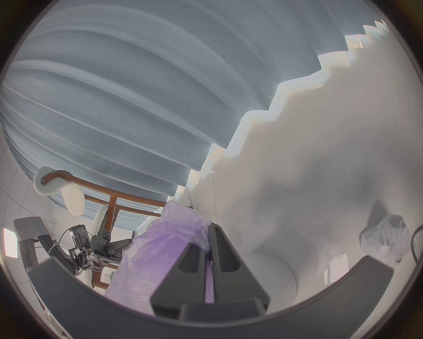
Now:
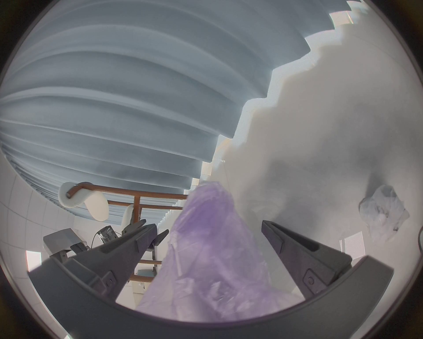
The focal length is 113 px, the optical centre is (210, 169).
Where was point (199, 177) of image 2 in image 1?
[185, 185]
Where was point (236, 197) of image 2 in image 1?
[222, 212]
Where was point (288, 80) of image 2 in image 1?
[292, 96]
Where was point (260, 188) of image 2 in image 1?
[249, 206]
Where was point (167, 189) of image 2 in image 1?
[150, 193]
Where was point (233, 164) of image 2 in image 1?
[223, 176]
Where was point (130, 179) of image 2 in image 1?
[112, 176]
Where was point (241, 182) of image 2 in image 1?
[229, 197]
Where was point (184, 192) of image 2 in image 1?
[168, 199]
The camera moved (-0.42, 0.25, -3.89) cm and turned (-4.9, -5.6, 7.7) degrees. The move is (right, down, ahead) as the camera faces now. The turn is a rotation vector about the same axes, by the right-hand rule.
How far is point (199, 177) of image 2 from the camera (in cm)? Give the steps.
Match in image 1: (185, 185)
Lens distortion: small
With the camera's turn undone = (185, 185) rotated by (4.9, 5.6, -7.7) degrees = (198, 177)
Disparity in x = 198 − 199 = -1 px, too small to triangulate
Depth by eye ≈ 69.4 cm
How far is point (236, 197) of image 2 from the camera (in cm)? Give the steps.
Match in image 1: (222, 212)
Lens distortion: small
With the camera's turn undone = (222, 212) rotated by (4.9, 5.6, -7.7) degrees = (238, 199)
Disparity in x = 238 − 236 = 2 px, too small to triangulate
Depth by eye ≈ 42.0 cm
